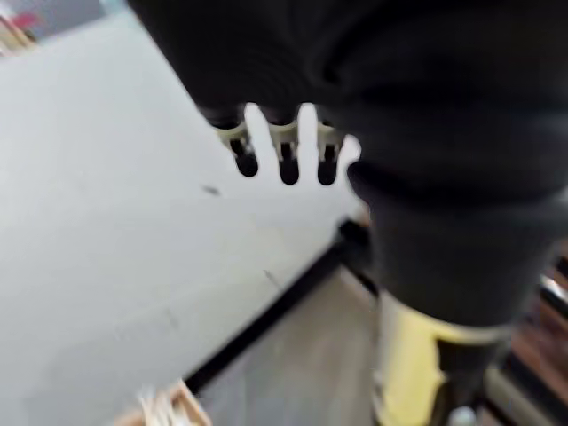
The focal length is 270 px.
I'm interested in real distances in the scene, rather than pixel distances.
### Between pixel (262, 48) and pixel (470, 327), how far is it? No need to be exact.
Around 10 centimeters, point to point.

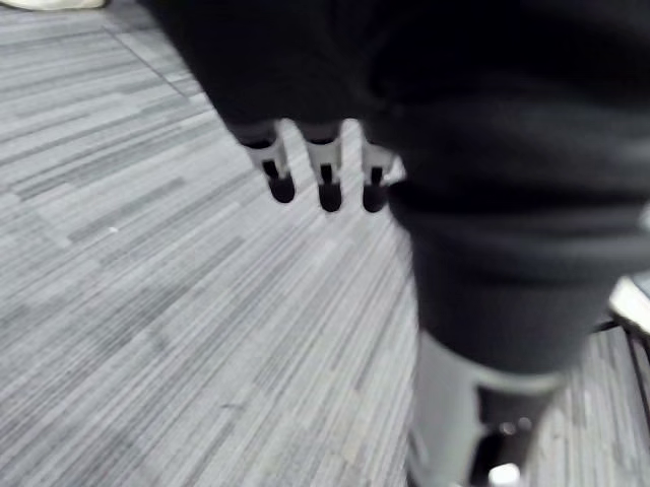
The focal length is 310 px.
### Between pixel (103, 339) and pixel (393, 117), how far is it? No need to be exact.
Around 49 centimeters, point to point.

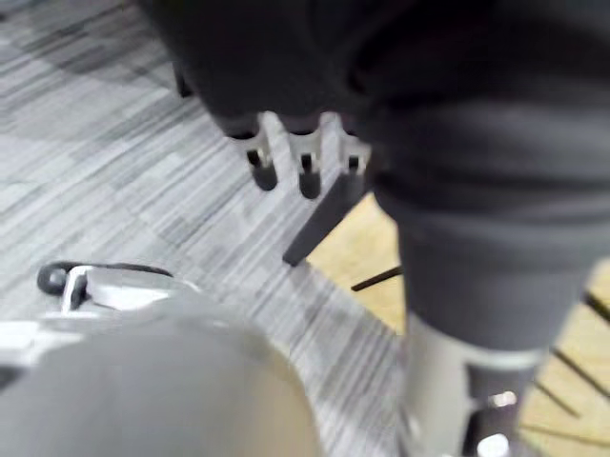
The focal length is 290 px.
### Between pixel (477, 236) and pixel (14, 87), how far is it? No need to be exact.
Around 97 centimeters, point to point.

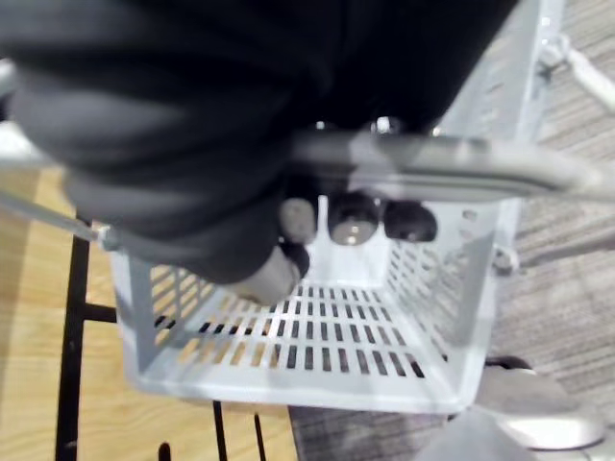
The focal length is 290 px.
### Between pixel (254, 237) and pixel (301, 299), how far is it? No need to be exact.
Around 31 centimeters, point to point.

